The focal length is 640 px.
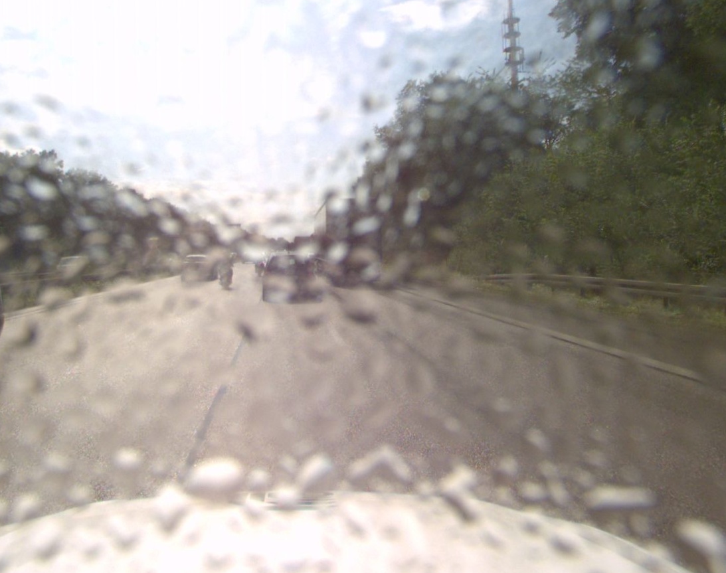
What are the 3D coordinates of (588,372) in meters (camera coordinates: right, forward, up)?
(2.65, 8.37, -1.00)

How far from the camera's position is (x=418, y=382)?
7631mm

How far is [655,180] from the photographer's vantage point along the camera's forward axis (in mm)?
21574

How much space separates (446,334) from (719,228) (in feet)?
29.0

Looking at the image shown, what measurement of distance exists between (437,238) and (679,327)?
40.9m

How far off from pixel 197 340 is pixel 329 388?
4.49 m

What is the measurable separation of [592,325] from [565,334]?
232 centimetres

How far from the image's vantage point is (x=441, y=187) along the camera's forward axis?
169 feet

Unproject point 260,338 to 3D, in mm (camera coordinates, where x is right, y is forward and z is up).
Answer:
(-1863, 11255, -889)

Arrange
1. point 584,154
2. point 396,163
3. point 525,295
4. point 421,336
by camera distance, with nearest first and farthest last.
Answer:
point 421,336 < point 525,295 < point 584,154 < point 396,163

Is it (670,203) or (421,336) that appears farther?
(670,203)

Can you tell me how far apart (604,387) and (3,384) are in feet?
21.8

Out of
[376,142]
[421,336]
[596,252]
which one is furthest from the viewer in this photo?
[376,142]

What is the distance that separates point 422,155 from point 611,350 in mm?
46380

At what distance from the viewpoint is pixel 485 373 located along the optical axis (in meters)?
8.53

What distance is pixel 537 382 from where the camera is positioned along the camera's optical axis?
7715mm

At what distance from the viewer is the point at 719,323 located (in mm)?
13045

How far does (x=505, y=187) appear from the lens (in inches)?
1308

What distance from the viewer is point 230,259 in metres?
27.3

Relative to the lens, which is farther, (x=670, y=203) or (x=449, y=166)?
(x=449, y=166)

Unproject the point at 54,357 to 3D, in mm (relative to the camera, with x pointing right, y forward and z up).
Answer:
(-4679, 9235, -1069)

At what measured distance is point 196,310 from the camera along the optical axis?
1698cm

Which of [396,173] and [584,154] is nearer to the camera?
[584,154]
